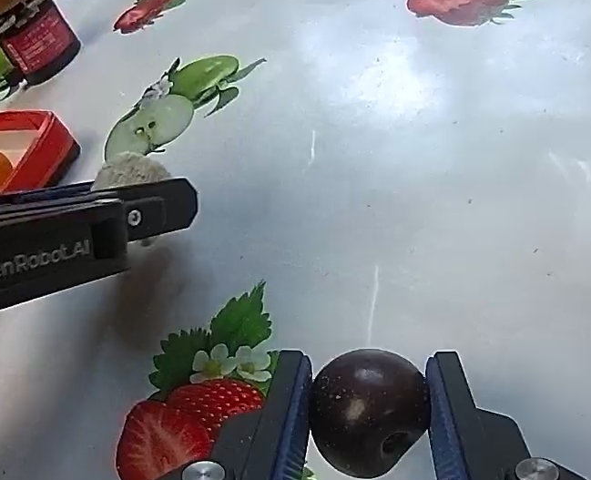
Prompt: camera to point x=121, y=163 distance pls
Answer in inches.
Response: 8.3 in

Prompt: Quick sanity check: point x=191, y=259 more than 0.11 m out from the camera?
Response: Yes

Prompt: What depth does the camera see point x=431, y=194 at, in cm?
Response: 19.7 cm

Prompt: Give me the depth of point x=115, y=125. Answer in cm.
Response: 31.7 cm

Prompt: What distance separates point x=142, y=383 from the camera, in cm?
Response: 19.3 cm

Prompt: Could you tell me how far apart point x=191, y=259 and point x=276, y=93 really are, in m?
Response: 0.099 m

